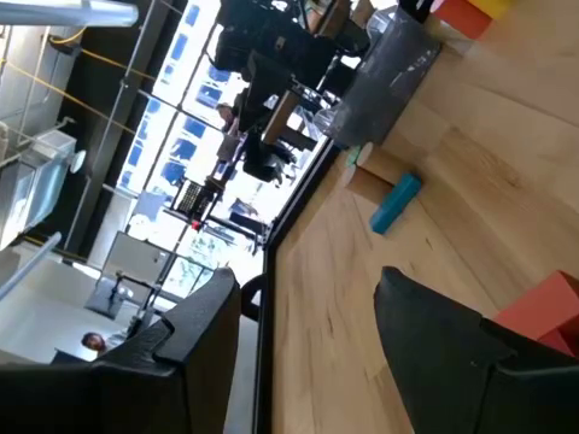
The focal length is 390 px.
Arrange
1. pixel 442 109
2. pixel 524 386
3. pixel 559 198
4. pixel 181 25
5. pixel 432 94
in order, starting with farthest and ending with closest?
pixel 181 25 > pixel 432 94 > pixel 442 109 > pixel 559 198 > pixel 524 386

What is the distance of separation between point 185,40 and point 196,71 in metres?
0.31

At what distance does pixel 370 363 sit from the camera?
33.7 cm

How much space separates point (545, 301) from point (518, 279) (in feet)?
0.12

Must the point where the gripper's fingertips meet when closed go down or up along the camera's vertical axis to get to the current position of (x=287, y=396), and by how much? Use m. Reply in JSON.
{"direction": "down", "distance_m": 0.186}

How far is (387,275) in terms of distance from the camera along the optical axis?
99 mm

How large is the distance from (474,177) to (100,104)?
453.4 cm

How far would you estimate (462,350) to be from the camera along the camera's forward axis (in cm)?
6.5

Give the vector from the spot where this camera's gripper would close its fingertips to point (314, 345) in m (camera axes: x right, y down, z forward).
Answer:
(0.023, 0.126, 0.336)

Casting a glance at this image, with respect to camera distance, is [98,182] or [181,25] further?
[98,182]

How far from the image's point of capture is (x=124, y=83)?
4.02 meters

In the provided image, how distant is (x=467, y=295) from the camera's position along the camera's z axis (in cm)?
27.5

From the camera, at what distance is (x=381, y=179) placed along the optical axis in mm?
463

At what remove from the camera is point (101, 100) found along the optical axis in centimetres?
409.3

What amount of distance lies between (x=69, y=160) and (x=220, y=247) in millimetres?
2095

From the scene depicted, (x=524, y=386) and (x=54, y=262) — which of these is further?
(x=54, y=262)

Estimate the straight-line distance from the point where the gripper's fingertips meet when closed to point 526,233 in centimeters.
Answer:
20.5

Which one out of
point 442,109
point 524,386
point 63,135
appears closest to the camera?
point 524,386

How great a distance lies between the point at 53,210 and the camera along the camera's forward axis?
4519 millimetres

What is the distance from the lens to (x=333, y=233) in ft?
1.76

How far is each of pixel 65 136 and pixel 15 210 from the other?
0.96m

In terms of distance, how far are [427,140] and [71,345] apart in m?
4.50

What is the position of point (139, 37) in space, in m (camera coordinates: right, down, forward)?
(-1.513, -1.801, 3.846)

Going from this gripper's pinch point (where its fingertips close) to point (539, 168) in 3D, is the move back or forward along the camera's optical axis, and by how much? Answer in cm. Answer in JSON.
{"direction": "forward", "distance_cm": 15.7}

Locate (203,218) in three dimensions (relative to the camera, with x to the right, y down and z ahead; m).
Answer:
(-0.836, 0.017, 3.732)

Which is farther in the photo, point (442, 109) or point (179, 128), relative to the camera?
point (179, 128)

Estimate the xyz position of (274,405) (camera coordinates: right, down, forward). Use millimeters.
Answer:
(-19, 227, 464)
